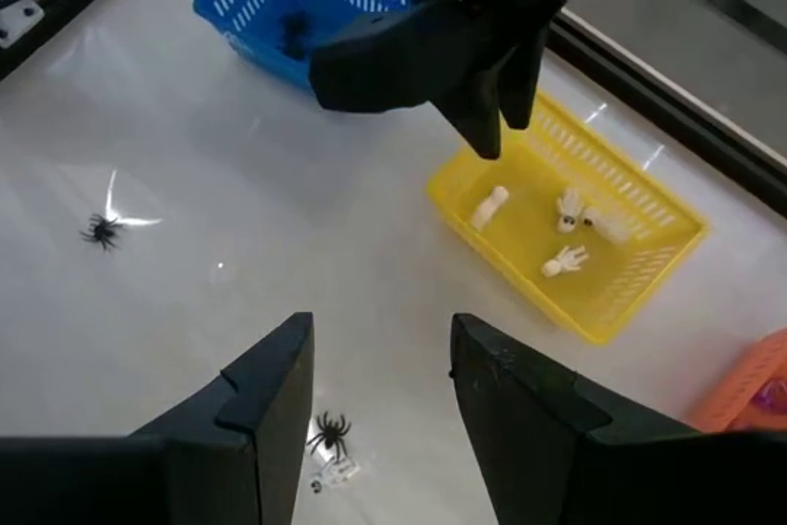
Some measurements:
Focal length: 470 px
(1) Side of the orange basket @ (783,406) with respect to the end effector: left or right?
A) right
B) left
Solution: A
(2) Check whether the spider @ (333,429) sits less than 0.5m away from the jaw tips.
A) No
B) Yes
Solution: B
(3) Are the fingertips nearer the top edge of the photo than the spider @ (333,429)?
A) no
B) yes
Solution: B
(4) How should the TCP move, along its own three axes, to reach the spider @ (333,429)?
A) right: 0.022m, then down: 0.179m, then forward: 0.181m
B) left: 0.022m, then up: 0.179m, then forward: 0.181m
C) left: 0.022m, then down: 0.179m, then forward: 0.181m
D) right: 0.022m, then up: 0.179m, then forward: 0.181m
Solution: C
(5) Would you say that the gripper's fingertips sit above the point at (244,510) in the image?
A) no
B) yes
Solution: B
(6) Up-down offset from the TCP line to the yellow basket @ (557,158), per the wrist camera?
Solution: Up: 0.003m
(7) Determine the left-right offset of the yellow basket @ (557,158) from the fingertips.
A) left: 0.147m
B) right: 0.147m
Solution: B
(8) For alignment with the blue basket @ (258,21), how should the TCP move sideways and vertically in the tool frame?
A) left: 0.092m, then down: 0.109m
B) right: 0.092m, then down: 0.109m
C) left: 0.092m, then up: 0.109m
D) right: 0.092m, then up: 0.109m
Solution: C
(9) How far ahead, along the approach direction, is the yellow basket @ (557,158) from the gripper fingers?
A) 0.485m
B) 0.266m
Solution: B
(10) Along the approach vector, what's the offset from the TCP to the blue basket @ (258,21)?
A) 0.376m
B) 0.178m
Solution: A
